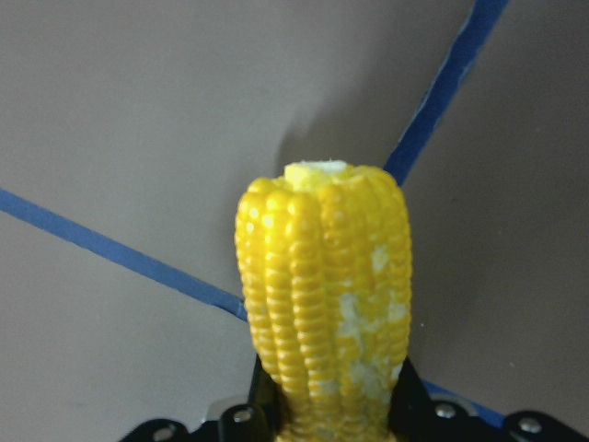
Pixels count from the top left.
A string stretched from point column 285, row 292 to point column 425, row 296 would measure 9.5 centimeters.
Measured from the camera, point column 549, row 142 is 16.4 centimeters away.
Point column 285, row 292 lies at roughly 11.5 centimeters from the camera.
Measured from the camera, the farther of point column 315, row 194 and point column 7, row 191 is point column 7, row 191.
The distance from the camera to point column 425, row 296 is 18.8 centimeters.
Looking through the camera, point column 497, row 310 is about 18.7 centimeters away.
